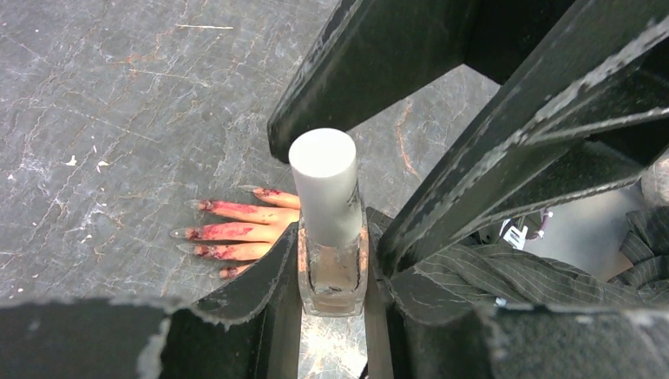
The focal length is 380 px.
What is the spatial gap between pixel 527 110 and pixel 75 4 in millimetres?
512

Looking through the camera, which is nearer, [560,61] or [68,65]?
[560,61]

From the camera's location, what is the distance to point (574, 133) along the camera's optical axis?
0.077 meters

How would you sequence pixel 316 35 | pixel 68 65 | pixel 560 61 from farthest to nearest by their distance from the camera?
pixel 316 35
pixel 68 65
pixel 560 61

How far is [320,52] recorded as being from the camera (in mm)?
85

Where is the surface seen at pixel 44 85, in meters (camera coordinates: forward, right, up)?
(0.369, -0.287, 0.103)

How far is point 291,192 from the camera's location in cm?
42.9

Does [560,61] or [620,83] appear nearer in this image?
[560,61]

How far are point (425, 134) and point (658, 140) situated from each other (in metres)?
0.461

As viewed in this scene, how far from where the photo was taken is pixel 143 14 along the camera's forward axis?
44.3 centimetres

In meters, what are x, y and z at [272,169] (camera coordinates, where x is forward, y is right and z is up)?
(0.431, -0.071, 0.023)

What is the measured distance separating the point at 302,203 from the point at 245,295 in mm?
25

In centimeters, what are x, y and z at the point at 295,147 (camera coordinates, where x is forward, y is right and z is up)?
(8.6, -0.9, 1.0)

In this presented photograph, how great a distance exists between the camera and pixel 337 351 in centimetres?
38.1

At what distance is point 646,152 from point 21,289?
40.4cm

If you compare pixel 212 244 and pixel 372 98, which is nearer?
pixel 372 98

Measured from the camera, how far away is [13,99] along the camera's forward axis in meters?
0.353

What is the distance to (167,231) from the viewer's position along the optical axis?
362 mm

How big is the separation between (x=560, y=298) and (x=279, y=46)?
490 mm

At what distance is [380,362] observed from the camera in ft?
0.297

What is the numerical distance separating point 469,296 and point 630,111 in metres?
0.407

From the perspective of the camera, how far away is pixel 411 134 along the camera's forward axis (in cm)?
53.7

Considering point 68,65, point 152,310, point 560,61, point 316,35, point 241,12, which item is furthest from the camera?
point 316,35
